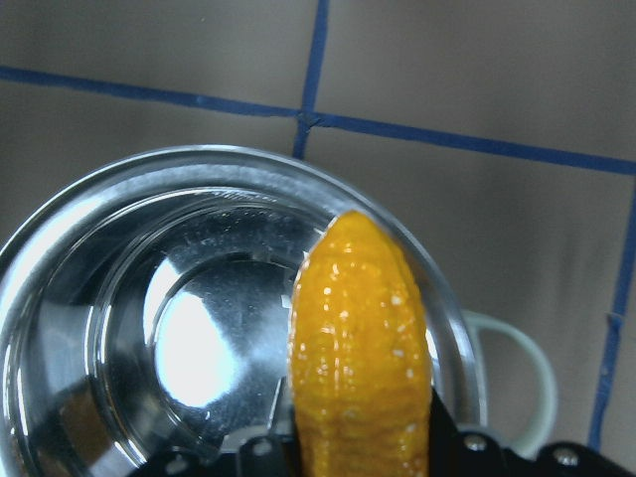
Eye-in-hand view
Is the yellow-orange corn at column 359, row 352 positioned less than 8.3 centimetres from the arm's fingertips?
Yep
